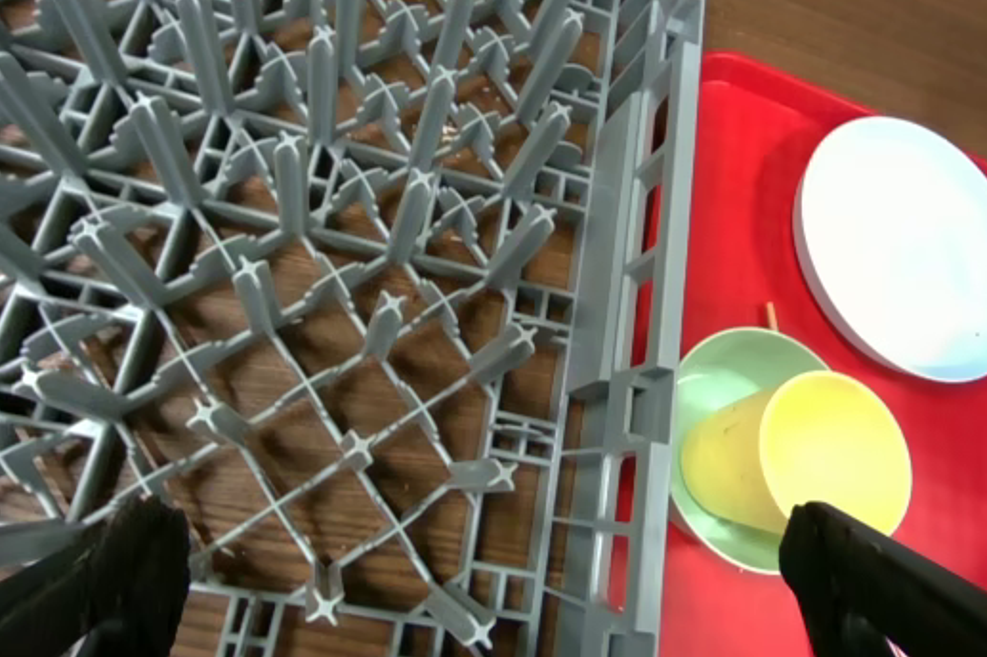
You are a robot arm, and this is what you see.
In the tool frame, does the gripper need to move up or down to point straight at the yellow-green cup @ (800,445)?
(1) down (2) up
(1)
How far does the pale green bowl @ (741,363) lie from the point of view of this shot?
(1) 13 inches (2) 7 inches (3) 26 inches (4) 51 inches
(1)
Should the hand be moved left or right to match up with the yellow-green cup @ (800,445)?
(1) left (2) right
(2)
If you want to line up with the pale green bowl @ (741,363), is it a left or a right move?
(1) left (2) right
(2)
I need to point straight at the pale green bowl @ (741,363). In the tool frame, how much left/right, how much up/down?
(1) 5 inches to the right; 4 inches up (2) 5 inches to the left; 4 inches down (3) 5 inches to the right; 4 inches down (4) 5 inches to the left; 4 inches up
(3)
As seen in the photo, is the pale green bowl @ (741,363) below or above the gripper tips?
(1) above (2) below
(1)
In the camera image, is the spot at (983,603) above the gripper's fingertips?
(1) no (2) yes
(1)
